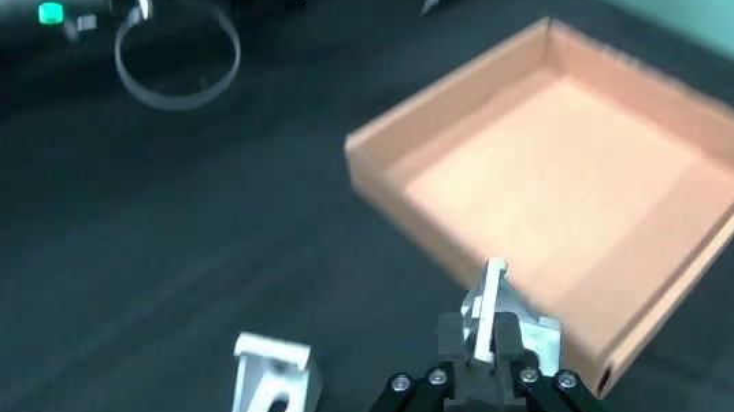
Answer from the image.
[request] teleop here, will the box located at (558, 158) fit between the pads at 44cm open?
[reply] Yep.
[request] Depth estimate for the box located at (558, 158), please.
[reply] 15.1in, roughly.
